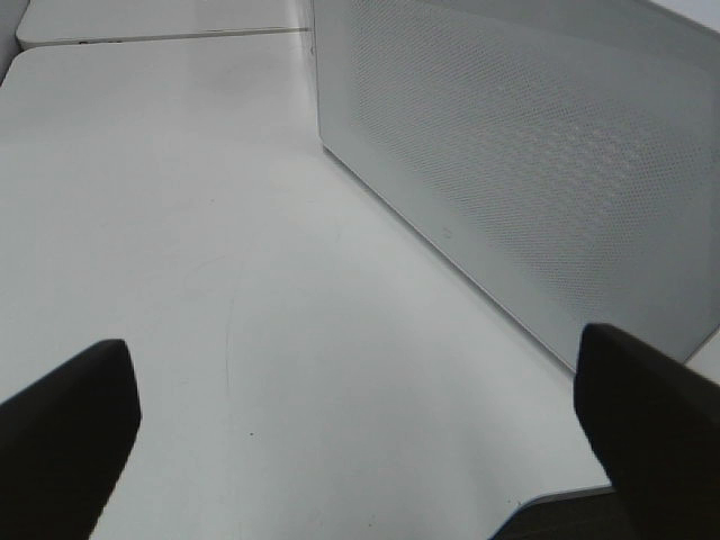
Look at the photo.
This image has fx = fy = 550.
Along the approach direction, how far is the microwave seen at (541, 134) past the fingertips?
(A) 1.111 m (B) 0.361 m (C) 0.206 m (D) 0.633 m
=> (C) 0.206 m
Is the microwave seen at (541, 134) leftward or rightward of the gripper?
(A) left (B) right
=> (B) right
